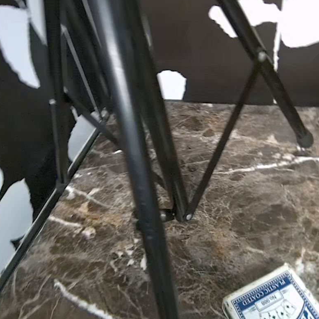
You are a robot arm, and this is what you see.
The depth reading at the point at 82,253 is 0.29 metres.
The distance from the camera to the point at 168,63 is 0.46 metres.
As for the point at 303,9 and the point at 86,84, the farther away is the point at 86,84.
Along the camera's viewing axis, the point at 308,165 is 0.32 metres out.
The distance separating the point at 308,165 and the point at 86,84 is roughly 0.36 metres.
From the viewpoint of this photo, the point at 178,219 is 0.29 metres away.
